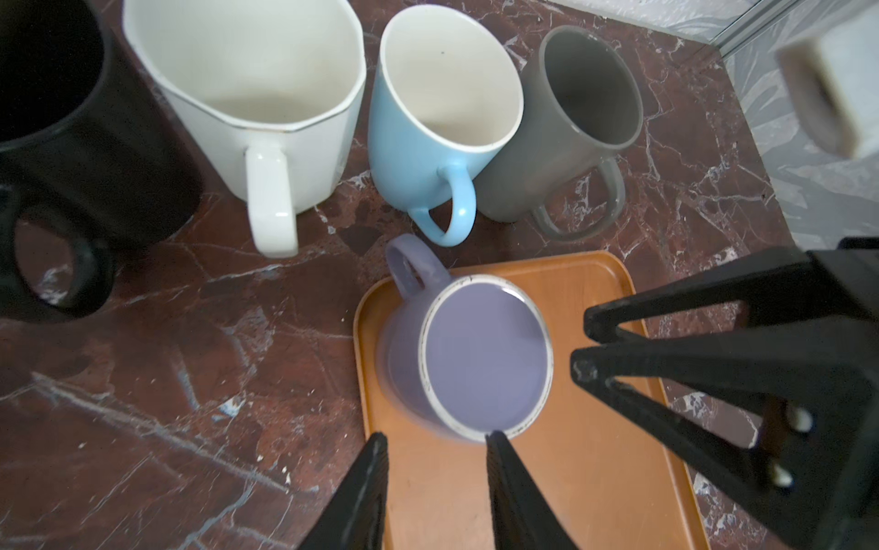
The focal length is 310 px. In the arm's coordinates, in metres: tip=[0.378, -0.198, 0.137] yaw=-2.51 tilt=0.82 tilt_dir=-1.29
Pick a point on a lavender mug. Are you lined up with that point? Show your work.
Lavender mug: pixel (465, 348)
Going straight down, the gripper lands at: (370, 411)
Offset right in the image ≈ 0.030 m
Offset up in the image ≈ 0.033 m
Image right, in the arm's axes = (cos(yaw), sin(yaw)) = (cos(-2.51), sin(-2.51)) = (-0.807, -0.590)
Image up, in the arm's axes = (-sin(yaw), cos(yaw)) = (0.590, -0.807)
Move = offset right * image right + offset up * image up = 0.030 * (-0.807, -0.590) + 0.033 * (0.590, -0.807) = (-0.005, -0.044) m
New position = tip + move = (0.378, -0.198) + (-0.005, -0.044) = (0.373, -0.242) m
Length of the move = sqrt((-0.005)^2 + (-0.044)^2) = 0.044 m
Lined up (within 0.02 m)? 0.044 >= 0.02, so no
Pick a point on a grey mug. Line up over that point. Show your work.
Grey mug: pixel (584, 109)
Going straight down, the gripper lands at: (370, 411)
Offset right in the image ≈ 0.131 m
Offset up in the image ≈ 0.195 m
Image right, in the arm's axes = (cos(yaw), sin(yaw)) = (cos(-2.51), sin(-2.51)) = (-0.807, -0.590)
Image up, in the arm's axes = (-sin(yaw), cos(yaw)) = (0.590, -0.807)
Move = offset right * image right + offset up * image up = 0.131 * (-0.807, -0.590) + 0.195 * (0.590, -0.807) = (0.009, -0.235) m
New position = tip + move = (0.378, -0.198) + (0.009, -0.235) = (0.387, -0.433) m
Length of the move = sqrt(0.009^2 + (-0.235)^2) = 0.235 m
Lined up to begin with (within 0.02 m)? 0.235 >= 0.02, so no
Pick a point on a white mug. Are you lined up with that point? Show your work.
White mug: pixel (257, 67)
Going straight down, the gripper lands at: (370, 411)
Offset right in the image ≈ -0.081 m
Offset up in the image ≈ 0.172 m
Image right, in the arm's axes = (cos(yaw), sin(yaw)) = (cos(-2.51), sin(-2.51)) = (-0.807, -0.590)
Image up, in the arm's axes = (-sin(yaw), cos(yaw)) = (0.590, -0.807)
Move = offset right * image right + offset up * image up = -0.081 * (-0.807, -0.590) + 0.172 * (0.590, -0.807) = (0.167, -0.091) m
New position = tip + move = (0.378, -0.198) + (0.167, -0.091) = (0.545, -0.289) m
Length of the move = sqrt(0.167^2 + (-0.091)^2) = 0.190 m
Lined up (within 0.02 m)? 0.190 >= 0.02, so no
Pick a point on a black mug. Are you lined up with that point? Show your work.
Black mug: pixel (99, 174)
Going straight down, the gripper lands at: (370, 411)
Offset right in the image ≈ -0.127 m
Offset up in the image ≈ 0.095 m
Image right, in the arm's axes = (cos(yaw), sin(yaw)) = (cos(-2.51), sin(-2.51)) = (-0.807, -0.590)
Image up, in the arm's axes = (-sin(yaw), cos(yaw)) = (0.590, -0.807)
Move = offset right * image right + offset up * image up = -0.127 * (-0.807, -0.590) + 0.095 * (0.590, -0.807) = (0.159, -0.002) m
New position = tip + move = (0.378, -0.198) + (0.159, -0.002) = (0.537, -0.200) m
Length of the move = sqrt(0.159^2 + (-0.002)^2) = 0.159 m
Lined up (within 0.02 m)? 0.159 >= 0.02, so no
